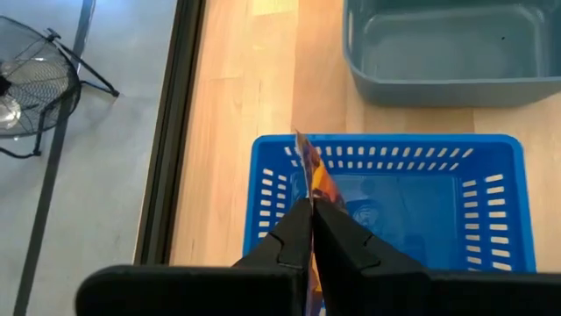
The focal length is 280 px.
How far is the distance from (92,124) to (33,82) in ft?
0.915

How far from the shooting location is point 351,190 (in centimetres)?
21.9

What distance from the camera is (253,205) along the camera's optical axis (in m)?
0.181

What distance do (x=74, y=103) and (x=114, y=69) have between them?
25.6 centimetres

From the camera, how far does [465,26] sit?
0.226m

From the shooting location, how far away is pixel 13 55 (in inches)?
43.48

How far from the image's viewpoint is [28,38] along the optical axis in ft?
3.603

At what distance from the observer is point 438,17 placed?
232 mm

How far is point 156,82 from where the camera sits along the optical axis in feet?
4.428

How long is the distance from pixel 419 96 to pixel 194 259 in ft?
0.705

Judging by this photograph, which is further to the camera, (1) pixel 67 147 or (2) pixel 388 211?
(1) pixel 67 147

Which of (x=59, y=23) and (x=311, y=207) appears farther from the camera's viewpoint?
(x=59, y=23)

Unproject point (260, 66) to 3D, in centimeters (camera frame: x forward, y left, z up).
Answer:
(26.4, 2.1, 8.8)

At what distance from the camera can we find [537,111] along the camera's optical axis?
8.03 inches

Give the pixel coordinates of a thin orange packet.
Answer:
(313, 178)

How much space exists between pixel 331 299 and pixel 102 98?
1649 millimetres

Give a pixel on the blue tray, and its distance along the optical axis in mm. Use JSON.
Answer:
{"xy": [500, 167], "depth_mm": 162}

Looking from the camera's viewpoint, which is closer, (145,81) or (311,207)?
(311,207)

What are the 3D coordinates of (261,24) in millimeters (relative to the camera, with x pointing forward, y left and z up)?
(274, 21, 133)
